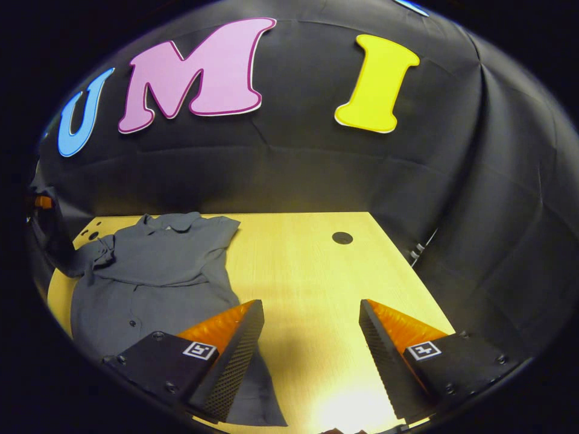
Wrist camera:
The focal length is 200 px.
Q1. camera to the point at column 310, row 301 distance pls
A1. approximately 292 mm

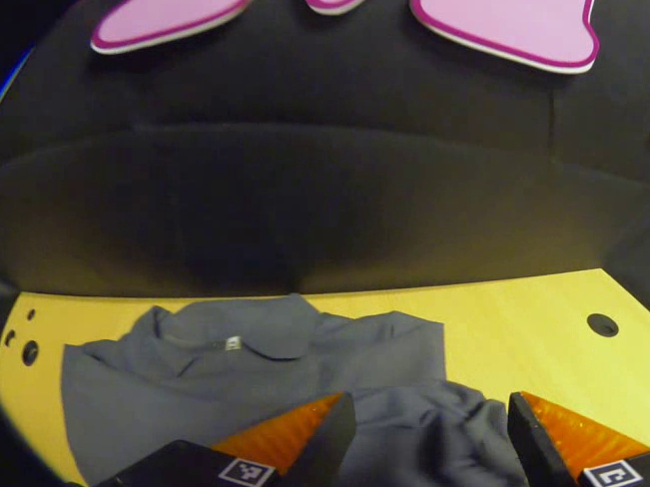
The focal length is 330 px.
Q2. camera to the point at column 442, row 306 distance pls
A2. approximately 361 mm

